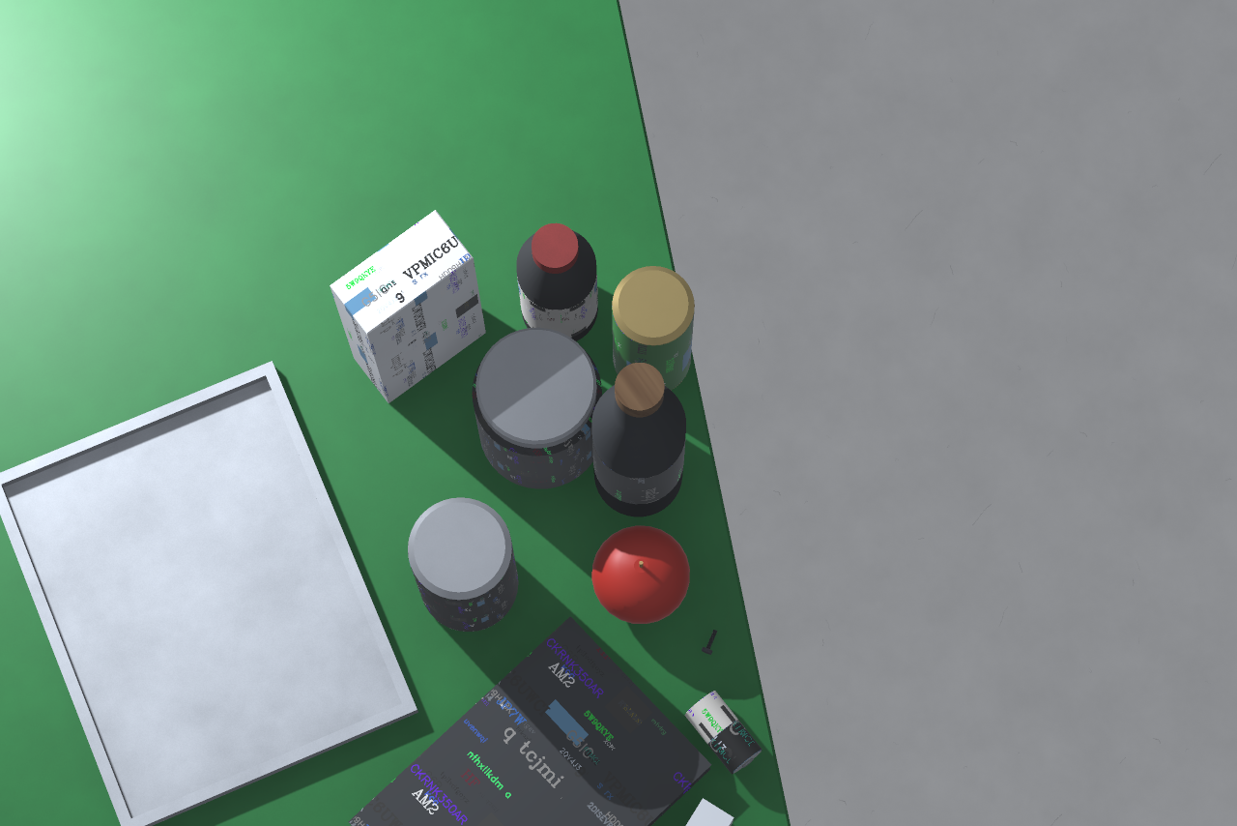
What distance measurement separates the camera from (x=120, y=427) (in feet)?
6.707

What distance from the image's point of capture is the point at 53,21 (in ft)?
6.987

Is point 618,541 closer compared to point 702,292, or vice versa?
point 618,541

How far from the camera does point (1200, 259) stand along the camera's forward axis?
8.986 feet

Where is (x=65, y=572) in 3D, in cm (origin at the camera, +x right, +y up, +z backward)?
(-37.1, -10.7, -202.9)

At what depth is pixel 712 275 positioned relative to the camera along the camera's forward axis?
2737 millimetres

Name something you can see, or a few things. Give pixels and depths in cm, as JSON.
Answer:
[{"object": "can", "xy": [464, 564], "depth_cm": 190.8}, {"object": "jar", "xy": [536, 407], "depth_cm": 193.4}]

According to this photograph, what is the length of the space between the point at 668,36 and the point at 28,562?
0.996 metres

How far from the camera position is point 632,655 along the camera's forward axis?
201.7 cm

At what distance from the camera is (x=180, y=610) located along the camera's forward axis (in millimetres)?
2022

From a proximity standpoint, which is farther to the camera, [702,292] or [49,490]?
[702,292]

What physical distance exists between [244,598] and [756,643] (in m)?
0.735

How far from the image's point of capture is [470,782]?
1975 millimetres

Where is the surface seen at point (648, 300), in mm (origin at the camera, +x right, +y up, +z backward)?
(20, 72, -1938)

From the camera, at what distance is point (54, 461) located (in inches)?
80.26

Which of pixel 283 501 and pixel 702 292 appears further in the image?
pixel 702 292

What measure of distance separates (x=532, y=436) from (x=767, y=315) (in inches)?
32.55

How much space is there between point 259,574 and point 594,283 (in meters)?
0.299
